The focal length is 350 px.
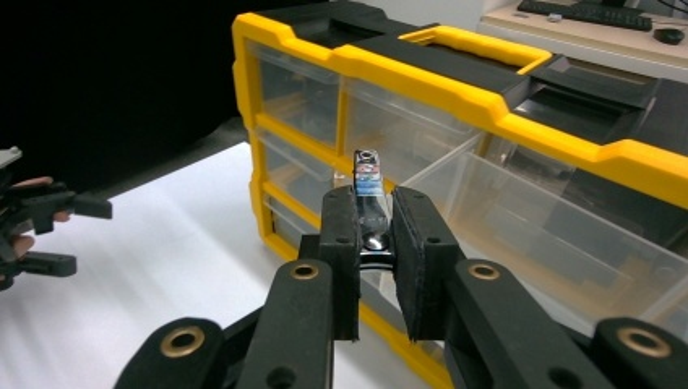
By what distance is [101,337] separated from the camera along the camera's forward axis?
0.404 m

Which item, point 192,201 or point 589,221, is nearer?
point 589,221

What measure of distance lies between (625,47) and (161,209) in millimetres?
1390

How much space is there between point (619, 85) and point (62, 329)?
59.5cm

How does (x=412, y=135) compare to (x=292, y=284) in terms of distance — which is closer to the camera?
(x=292, y=284)

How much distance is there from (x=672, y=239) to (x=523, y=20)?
1346mm

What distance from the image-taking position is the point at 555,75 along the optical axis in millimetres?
249

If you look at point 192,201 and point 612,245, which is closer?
point 612,245

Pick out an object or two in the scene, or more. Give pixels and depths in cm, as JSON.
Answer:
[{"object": "pulled-out drawer", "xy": [550, 226], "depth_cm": 18.8}]

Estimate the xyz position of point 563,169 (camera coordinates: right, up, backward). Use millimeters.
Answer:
(131, 15, -209)

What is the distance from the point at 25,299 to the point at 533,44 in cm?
146.6

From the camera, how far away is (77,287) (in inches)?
17.81

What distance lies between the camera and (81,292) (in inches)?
17.61

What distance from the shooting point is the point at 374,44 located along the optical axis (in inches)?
10.76

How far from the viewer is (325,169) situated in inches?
13.43

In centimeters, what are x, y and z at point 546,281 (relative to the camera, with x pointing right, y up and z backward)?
(11.9, -5.1, -20.5)

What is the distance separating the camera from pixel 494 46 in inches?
12.32

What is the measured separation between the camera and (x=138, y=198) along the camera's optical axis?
0.586 m
